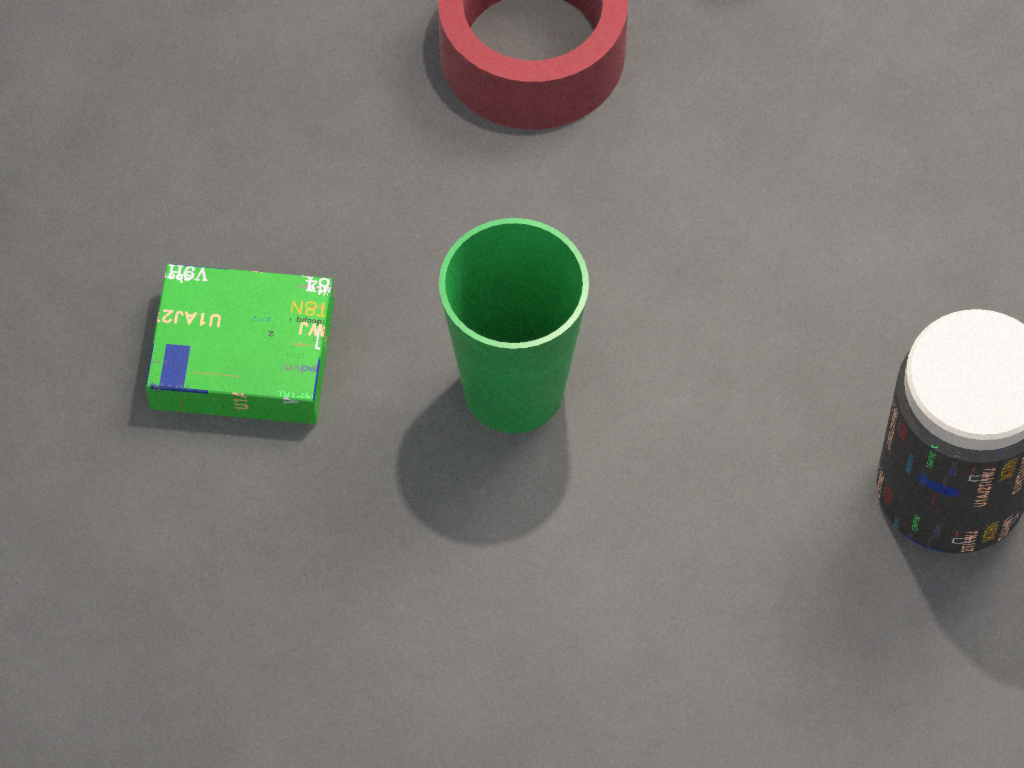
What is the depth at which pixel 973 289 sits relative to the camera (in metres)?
1.802

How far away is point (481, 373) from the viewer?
169.8 centimetres

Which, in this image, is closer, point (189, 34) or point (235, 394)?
point (235, 394)

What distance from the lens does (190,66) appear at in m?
1.869

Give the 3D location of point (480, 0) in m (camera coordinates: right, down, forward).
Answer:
(-0.017, -0.213, 1.873)

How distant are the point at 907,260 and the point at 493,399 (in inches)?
9.82

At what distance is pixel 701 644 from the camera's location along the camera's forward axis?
170.6 cm

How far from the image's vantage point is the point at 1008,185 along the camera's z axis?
1832 mm

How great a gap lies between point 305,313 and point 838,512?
0.971 ft

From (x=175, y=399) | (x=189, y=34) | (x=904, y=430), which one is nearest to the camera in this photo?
(x=904, y=430)

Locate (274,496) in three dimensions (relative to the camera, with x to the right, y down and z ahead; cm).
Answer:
(-12.3, 5.8, 174.5)

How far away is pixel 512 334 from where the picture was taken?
1772 mm

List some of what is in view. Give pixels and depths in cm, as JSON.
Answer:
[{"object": "cup", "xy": [514, 304], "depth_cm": 174.9}, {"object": "jar", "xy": [957, 434], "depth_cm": 161.8}]

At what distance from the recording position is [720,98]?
73.19 inches

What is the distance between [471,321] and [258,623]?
190 mm

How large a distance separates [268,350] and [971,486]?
0.372 metres

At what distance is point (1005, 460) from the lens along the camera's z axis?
163.3 centimetres

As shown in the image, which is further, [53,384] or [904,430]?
[53,384]
